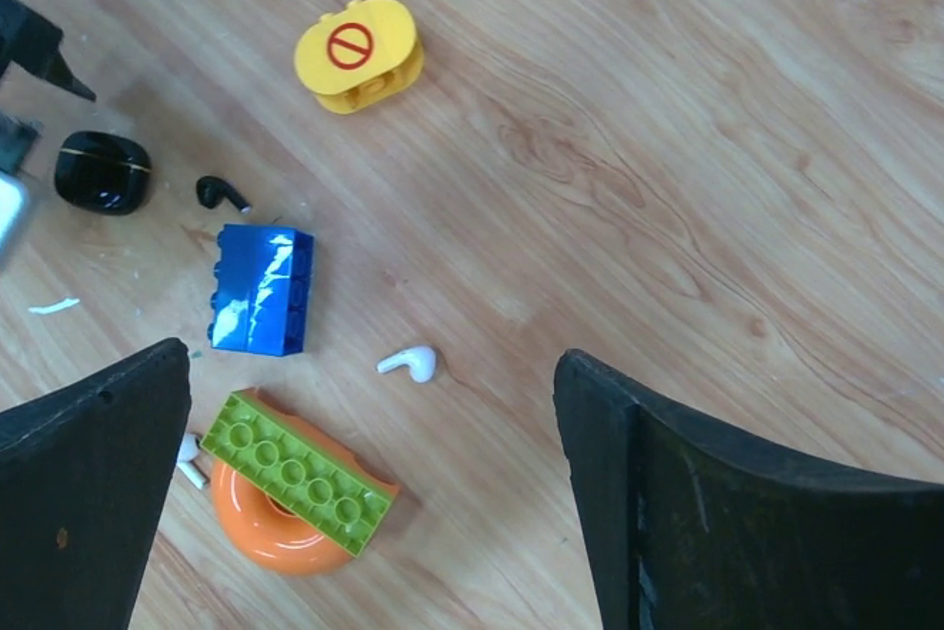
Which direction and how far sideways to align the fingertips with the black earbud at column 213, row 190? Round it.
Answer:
9 cm to the left
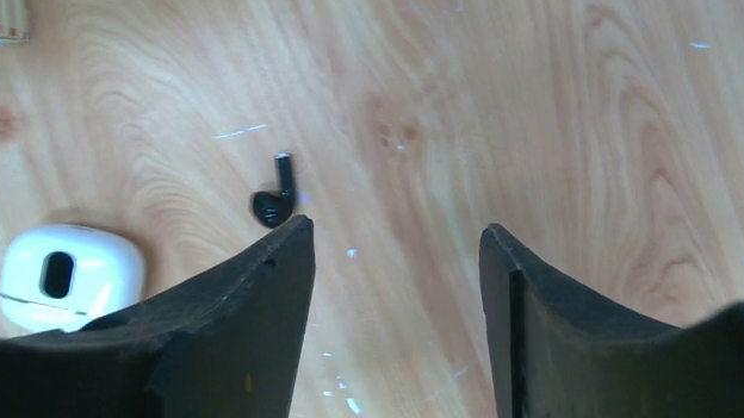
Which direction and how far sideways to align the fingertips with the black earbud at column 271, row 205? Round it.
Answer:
6 cm to the left
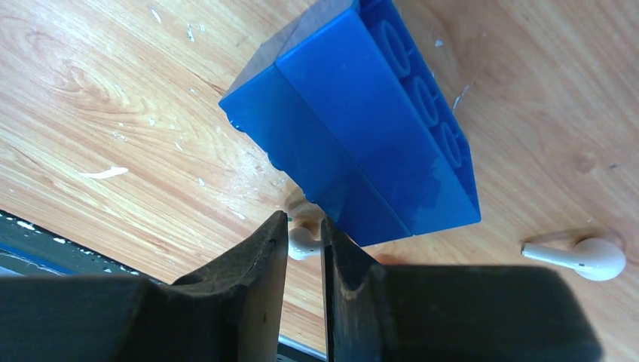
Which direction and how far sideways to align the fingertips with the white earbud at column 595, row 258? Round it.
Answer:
11 cm to the right
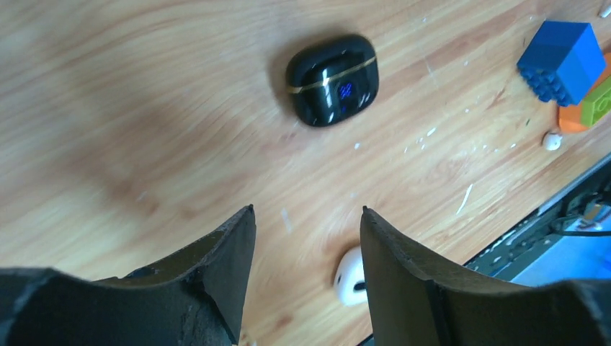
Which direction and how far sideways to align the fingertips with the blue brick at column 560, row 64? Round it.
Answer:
19 cm to the right
